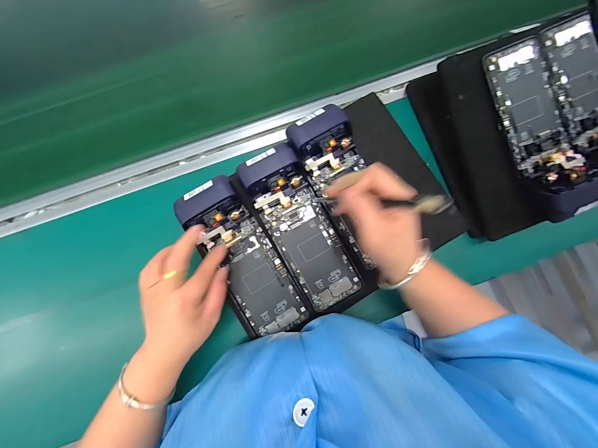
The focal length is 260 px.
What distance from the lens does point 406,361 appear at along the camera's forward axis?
0.22m

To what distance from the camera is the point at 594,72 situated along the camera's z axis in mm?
339

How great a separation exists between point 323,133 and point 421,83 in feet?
0.57

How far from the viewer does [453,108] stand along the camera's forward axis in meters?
0.34

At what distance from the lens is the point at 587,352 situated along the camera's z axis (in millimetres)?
905

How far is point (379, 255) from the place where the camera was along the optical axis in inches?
9.64

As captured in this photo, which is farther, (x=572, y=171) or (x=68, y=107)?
(x=68, y=107)

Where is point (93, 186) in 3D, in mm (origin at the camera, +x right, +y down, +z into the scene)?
(-307, -56, 383)

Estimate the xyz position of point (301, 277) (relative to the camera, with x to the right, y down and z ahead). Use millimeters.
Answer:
(4, 73, 349)

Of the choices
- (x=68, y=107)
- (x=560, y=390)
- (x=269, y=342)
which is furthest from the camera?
(x=68, y=107)

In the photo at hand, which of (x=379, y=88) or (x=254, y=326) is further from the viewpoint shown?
(x=379, y=88)

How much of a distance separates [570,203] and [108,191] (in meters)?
0.63

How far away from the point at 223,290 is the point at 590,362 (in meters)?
0.35

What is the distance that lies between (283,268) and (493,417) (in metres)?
0.24

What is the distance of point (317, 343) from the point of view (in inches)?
10.02

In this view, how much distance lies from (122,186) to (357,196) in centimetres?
35.9

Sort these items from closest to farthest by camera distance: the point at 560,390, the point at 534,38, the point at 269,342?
the point at 560,390 < the point at 269,342 < the point at 534,38

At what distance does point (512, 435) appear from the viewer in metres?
0.16

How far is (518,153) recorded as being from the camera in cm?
33.6

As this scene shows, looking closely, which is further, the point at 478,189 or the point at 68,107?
the point at 68,107

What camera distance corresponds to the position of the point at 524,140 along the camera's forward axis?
33.7cm

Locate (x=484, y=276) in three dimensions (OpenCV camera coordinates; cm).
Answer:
(27.1, 7.8, 37.6)

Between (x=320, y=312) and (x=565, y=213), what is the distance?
1.082ft
